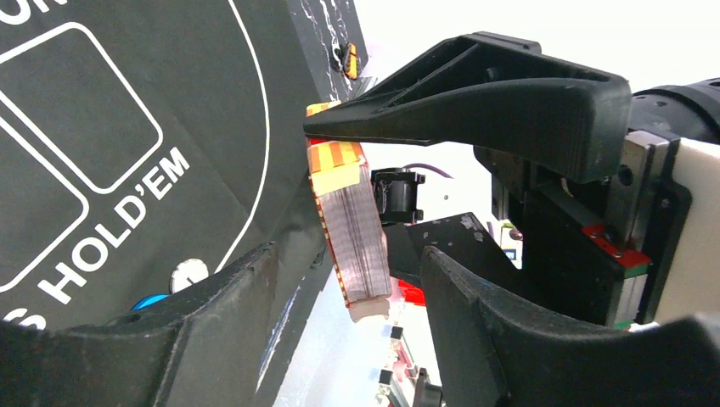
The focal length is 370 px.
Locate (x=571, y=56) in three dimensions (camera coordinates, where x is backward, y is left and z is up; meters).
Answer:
(-0.587, -0.353, 0.244)

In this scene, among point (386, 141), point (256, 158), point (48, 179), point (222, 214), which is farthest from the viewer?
point (256, 158)

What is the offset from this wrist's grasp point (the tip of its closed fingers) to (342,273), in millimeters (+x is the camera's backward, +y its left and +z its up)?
(0, 2, -9)

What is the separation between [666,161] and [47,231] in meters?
0.29

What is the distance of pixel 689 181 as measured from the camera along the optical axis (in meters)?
0.09

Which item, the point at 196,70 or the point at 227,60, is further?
the point at 227,60

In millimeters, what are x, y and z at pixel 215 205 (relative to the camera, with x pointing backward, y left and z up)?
(-344, 130, 1)

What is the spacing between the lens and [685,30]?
0.52 m

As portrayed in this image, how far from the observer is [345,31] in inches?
23.28

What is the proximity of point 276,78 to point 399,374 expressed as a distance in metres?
0.75

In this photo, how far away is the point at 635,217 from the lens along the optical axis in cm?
10.1

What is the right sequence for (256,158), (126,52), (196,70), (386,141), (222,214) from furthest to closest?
(256,158) > (222,214) > (196,70) > (126,52) > (386,141)

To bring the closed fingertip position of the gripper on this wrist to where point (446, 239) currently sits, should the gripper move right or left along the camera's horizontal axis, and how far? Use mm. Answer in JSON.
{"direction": "right", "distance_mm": 50}

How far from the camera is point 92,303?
9.63 inches

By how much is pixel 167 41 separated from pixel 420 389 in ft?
3.41

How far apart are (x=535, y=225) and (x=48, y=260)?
0.27 m

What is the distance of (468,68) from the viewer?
14.0 cm

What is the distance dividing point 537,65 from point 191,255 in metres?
0.30

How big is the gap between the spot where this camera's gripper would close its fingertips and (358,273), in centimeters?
1.1

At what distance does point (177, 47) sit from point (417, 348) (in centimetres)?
94.7

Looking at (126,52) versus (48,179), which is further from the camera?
(126,52)

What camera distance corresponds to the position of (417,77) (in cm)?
15.9

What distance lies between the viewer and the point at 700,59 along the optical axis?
540 millimetres

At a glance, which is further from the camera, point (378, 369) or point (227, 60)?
point (378, 369)

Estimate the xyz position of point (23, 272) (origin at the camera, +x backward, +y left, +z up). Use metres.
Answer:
(-0.208, 0.190, -0.038)

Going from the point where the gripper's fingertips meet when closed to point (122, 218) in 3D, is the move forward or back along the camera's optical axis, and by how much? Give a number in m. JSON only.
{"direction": "forward", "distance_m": 0.113}

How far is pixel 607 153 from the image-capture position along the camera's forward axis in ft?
0.27
